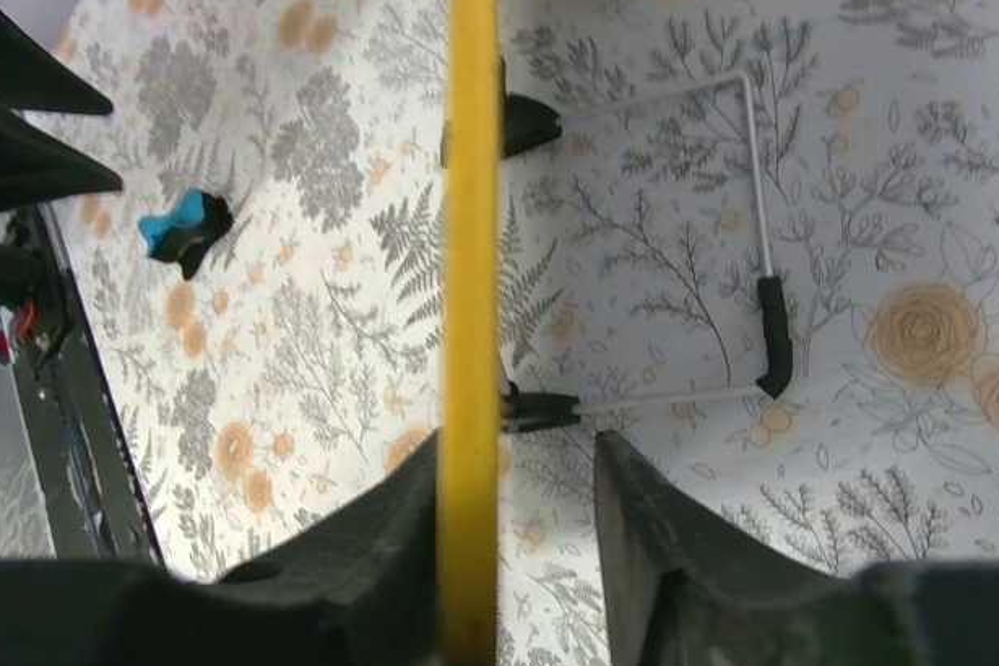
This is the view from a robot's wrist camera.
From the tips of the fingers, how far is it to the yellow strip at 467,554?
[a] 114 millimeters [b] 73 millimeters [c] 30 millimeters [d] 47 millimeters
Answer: [b] 73 millimeters
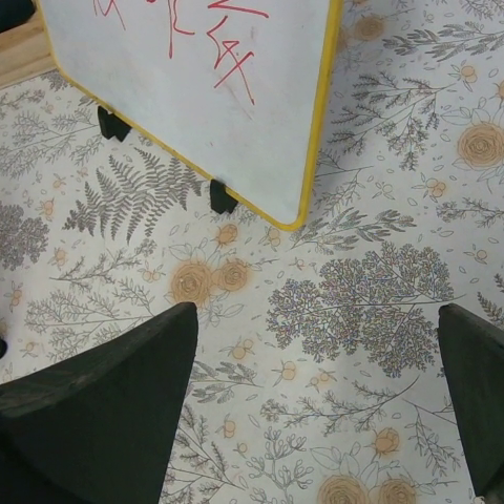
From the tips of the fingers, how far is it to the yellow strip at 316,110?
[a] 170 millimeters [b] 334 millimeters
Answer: [a] 170 millimeters
